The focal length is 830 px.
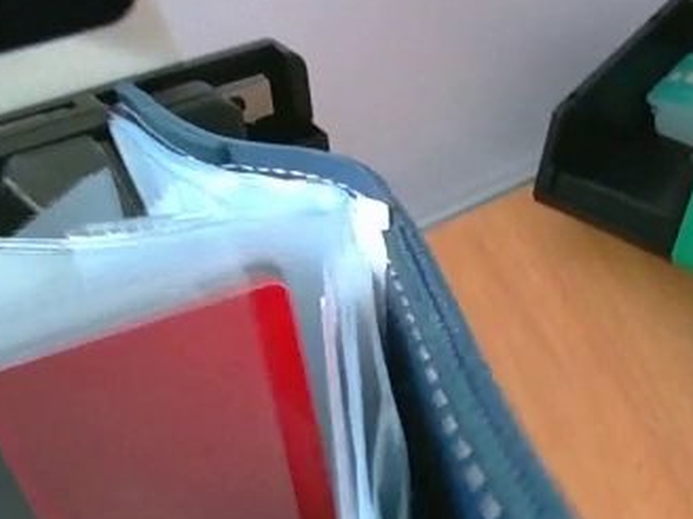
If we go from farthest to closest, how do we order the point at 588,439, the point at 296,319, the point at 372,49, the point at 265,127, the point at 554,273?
the point at 372,49 → the point at 554,273 → the point at 588,439 → the point at 265,127 → the point at 296,319

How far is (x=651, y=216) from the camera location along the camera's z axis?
543mm

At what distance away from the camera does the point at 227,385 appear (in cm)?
9.9

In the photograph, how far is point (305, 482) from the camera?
4.28 inches

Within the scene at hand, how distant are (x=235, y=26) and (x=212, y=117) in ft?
1.55

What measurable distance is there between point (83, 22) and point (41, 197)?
0.04 metres

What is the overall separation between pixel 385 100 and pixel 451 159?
0.08 m

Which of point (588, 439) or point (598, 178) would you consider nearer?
point (588, 439)

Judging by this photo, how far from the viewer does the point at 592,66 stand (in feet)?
2.28

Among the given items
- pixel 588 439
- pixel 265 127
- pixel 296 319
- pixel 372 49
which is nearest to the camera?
pixel 296 319

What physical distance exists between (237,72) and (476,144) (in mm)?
552

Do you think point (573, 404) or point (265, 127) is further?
point (573, 404)

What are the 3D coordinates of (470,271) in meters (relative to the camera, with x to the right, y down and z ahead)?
(0.094, 0.010, 0.636)

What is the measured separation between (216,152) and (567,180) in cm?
51.7

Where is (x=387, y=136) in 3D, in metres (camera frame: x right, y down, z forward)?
(0.034, -0.100, 0.701)

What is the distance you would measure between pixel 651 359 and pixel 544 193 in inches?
5.91

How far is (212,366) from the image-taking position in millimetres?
98

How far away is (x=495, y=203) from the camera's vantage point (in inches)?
26.55

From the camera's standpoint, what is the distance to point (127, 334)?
0.305 ft

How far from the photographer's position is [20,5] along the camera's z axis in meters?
0.16

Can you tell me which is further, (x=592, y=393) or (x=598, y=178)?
(x=598, y=178)

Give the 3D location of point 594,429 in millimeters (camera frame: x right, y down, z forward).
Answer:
(153, 105, 505)

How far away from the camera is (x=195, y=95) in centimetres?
17.4
